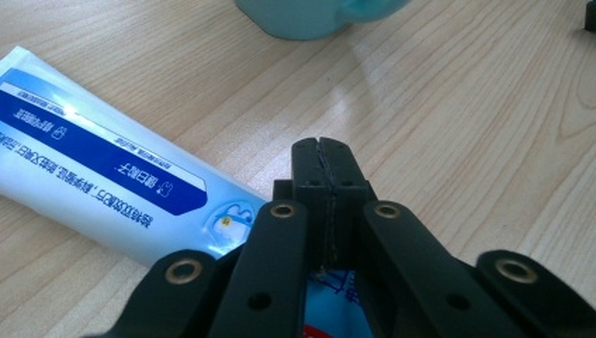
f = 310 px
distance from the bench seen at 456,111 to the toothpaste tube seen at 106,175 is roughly 15.7 centimeters
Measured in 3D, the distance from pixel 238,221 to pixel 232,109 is 7.0 centimeters.
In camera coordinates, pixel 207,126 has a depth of 14.1 centimeters.
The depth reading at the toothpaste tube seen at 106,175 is 10.0 centimeters.
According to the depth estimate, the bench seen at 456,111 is 15.5 centimeters from the camera.
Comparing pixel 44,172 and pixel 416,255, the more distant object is pixel 44,172.
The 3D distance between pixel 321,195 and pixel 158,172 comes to 5.6 centimeters.
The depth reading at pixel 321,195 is 8.2 centimeters.
